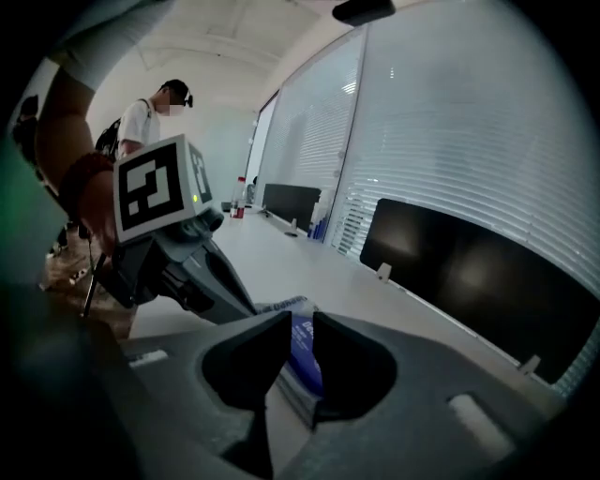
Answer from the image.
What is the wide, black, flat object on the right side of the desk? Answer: It looks like a computer monitor.
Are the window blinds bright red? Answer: No, they are whitish.
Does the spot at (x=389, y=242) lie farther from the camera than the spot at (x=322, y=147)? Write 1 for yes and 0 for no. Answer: 0
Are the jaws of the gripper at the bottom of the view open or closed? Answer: The gripper is partly open, with a gap between its black jaws.
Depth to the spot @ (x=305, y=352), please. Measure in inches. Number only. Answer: 5.4
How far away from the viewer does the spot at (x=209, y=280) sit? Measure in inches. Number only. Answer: 4.5
